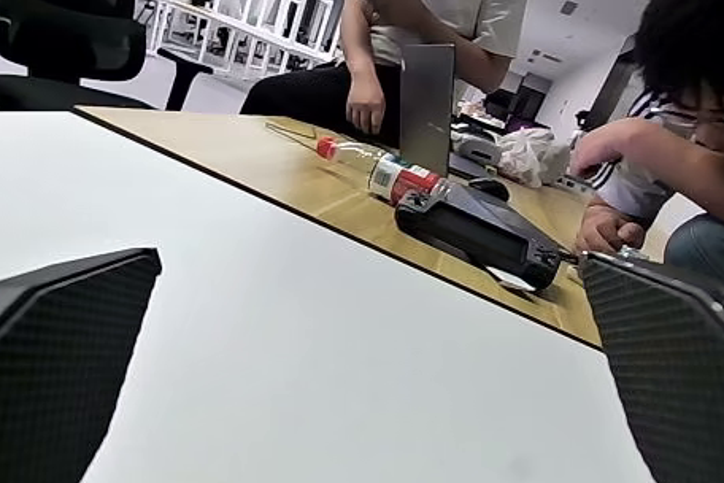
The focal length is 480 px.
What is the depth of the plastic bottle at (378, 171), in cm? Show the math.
True size ≈ 6.0 cm
Edges: (370, 191), (387, 153)
Size in pixels = √((387 - 370)² + (191 - 153)²) = 42 px
Distance from the camera = focal length × true size / size in pixels = 480 × 6.0 / 42 = 68.6 cm
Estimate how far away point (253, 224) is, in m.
0.434
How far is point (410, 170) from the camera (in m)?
0.672
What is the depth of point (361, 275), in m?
0.417
